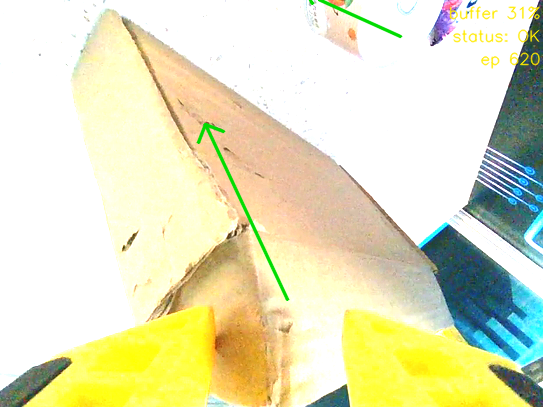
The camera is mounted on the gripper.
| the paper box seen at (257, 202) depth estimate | 0.125 m |
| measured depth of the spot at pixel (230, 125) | 0.178 m |
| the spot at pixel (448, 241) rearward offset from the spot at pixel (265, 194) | 0.748 m |
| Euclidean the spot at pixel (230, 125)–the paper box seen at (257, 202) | 0.069 m |
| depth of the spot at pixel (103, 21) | 0.181 m |
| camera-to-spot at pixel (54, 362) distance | 0.063 m |
